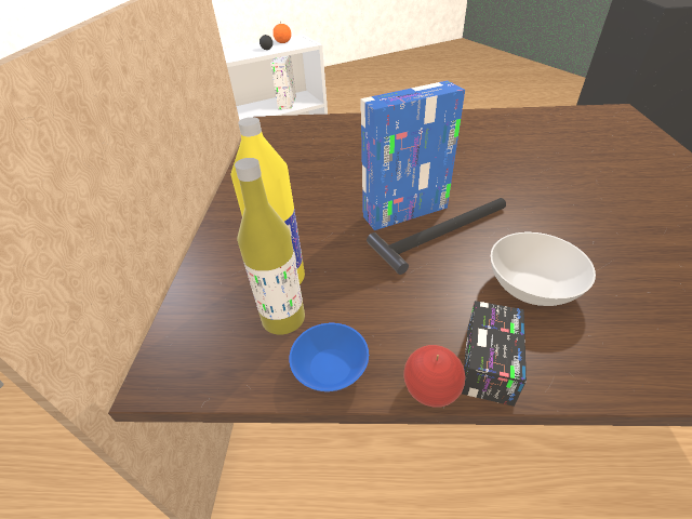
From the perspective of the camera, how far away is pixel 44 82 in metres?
0.55

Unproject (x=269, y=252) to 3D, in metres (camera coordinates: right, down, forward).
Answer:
(-0.106, -0.010, 0.552)

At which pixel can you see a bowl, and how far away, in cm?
[329, 357], 63.2 cm

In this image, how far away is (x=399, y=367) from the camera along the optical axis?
618mm

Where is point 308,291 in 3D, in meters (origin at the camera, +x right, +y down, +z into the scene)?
(-0.070, 0.060, 0.745)

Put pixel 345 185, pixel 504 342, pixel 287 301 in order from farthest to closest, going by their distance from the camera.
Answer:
pixel 345 185 → pixel 287 301 → pixel 504 342

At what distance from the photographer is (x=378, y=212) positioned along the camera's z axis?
0.84m

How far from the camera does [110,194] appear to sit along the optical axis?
68.2 cm

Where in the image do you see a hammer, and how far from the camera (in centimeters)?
(428,235), 81.6 centimeters

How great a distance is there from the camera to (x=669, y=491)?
108.4cm

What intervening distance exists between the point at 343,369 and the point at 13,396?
1.43 metres

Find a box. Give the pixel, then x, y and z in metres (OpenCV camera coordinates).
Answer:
(495,354), at (0.206, 0.130, 0.548)

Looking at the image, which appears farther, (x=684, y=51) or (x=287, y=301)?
(x=684, y=51)

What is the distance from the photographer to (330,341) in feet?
2.12

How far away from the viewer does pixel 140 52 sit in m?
0.78

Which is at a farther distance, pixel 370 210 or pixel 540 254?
pixel 370 210

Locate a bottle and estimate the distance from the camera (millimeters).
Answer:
(268, 255), 555 millimeters

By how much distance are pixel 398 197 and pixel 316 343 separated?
366mm

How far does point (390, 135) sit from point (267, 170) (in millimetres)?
265

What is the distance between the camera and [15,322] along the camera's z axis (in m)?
0.49

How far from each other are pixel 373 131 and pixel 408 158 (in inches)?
4.03
